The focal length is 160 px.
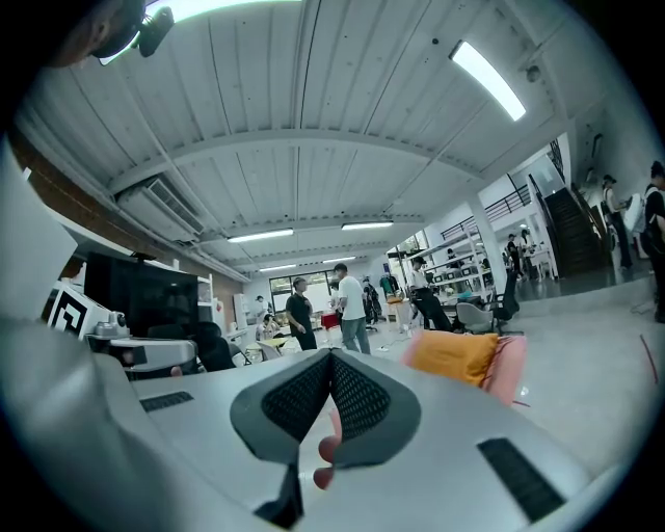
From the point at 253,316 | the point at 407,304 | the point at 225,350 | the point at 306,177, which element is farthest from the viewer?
the point at 253,316

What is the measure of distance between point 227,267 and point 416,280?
4.610 metres

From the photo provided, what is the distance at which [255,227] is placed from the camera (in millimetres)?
2931

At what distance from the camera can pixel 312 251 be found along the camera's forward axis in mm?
4906

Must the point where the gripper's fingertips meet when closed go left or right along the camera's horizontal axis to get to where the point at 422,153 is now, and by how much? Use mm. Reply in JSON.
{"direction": "right", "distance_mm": 1186}

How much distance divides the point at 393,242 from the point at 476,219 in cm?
277.2

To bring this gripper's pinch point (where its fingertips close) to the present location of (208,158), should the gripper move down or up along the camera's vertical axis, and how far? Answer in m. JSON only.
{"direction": "up", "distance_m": 1.336}

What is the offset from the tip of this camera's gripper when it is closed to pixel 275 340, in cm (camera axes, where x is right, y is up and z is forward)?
(-86.5, -100.0, 209.6)

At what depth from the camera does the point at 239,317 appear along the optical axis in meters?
4.689

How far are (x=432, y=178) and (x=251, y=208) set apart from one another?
10.601ft

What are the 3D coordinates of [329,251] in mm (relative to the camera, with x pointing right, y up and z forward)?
(-112, 602, 4996)

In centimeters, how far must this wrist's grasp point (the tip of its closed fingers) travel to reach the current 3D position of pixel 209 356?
150.5

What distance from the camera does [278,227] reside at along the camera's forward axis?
119.35 inches

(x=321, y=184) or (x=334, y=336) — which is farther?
(x=334, y=336)

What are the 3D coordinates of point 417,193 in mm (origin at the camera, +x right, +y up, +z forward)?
(1707, 1574, 2807)

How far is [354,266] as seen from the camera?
17.875 feet

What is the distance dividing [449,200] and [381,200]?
5.634 ft

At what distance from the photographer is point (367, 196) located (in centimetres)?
274.0

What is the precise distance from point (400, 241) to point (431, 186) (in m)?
2.470

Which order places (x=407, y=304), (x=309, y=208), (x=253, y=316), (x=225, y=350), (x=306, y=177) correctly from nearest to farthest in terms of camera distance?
(x=225, y=350), (x=306, y=177), (x=309, y=208), (x=407, y=304), (x=253, y=316)

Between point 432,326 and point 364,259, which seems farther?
point 364,259

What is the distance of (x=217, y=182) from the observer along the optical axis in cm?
165.9

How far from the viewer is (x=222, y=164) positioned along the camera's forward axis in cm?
144.2

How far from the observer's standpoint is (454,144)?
1.571 m

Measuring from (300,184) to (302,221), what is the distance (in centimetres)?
100.5

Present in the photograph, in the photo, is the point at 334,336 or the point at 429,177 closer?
the point at 429,177

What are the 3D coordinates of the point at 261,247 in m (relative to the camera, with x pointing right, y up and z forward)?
(-1.943, 0.622, 4.010)
